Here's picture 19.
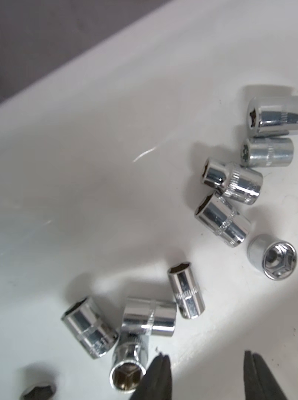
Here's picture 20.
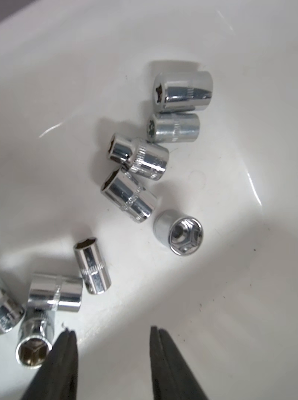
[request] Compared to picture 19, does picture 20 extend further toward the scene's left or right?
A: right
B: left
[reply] A
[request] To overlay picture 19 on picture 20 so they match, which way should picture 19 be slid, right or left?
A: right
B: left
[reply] B
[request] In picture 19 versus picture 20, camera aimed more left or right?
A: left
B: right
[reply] A
